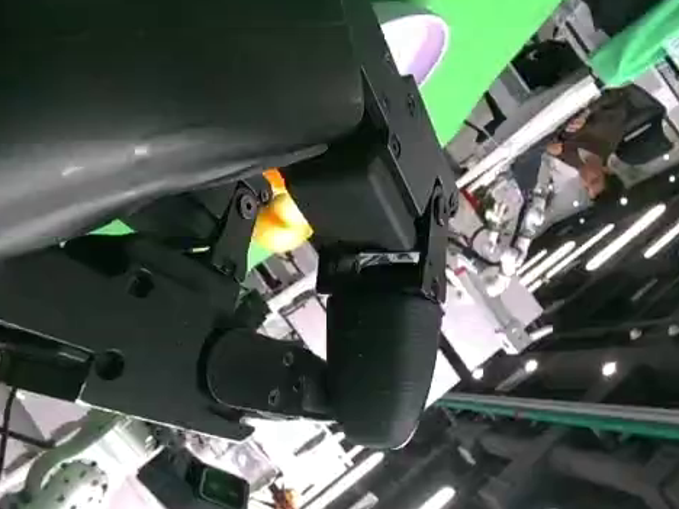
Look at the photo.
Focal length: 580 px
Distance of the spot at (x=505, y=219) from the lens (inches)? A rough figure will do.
107 in.
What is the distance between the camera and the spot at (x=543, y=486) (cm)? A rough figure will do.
330 cm.
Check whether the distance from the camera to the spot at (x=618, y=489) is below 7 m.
Yes.
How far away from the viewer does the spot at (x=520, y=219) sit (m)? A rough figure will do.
2.68 m.
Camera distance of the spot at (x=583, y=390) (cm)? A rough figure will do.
397 cm.
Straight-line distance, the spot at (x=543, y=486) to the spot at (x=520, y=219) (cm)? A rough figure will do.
173 cm.
